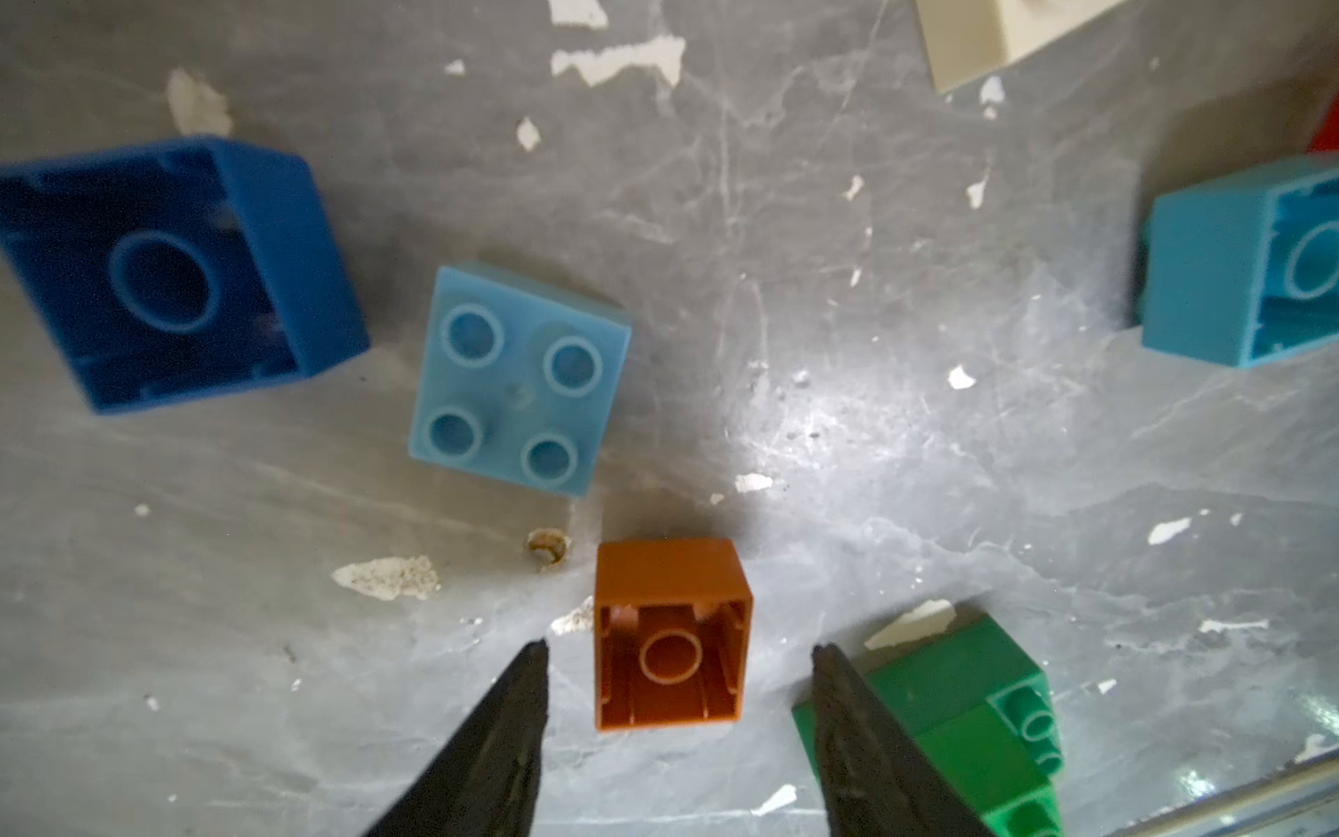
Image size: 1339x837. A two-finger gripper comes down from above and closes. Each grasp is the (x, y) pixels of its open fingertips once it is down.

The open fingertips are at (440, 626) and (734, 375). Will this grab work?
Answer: No

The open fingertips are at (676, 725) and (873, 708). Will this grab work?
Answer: No

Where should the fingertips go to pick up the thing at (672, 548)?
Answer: [[547, 610], [774, 596]]

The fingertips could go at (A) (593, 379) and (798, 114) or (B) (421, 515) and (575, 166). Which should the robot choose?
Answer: B

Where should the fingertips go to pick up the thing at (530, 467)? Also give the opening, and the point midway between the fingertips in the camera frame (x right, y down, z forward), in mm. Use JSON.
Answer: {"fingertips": [[510, 525], [571, 188]], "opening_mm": 65, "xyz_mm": [-27, -6, 92]}

